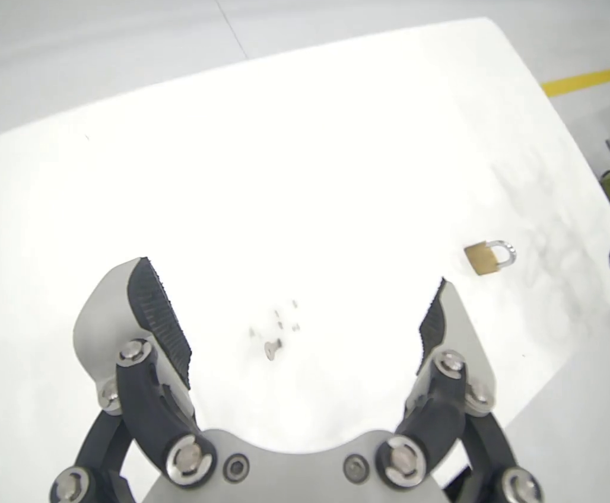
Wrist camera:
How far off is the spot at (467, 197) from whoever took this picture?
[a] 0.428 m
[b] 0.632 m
a
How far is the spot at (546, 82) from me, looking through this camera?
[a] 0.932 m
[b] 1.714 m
b
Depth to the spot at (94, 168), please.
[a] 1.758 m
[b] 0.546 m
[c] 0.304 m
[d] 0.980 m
c
